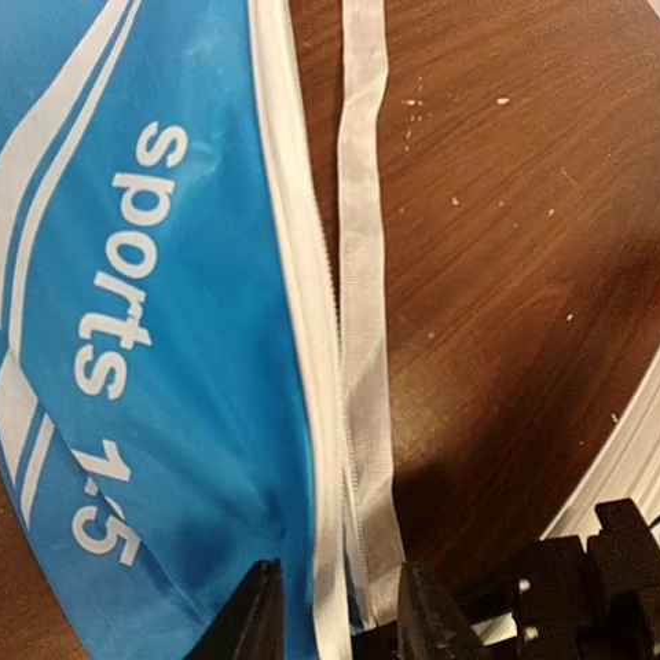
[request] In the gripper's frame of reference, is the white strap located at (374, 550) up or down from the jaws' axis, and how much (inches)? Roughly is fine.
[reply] Go 2 inches down.
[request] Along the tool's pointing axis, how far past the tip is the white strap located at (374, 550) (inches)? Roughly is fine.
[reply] About 2 inches, forward only.
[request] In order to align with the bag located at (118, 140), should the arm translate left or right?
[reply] The answer is left.
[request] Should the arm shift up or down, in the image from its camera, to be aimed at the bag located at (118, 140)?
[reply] Needs to go up.
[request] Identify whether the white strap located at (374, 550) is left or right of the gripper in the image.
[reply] That's right.
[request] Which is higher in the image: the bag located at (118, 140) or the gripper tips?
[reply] The bag located at (118, 140) is higher in the image.
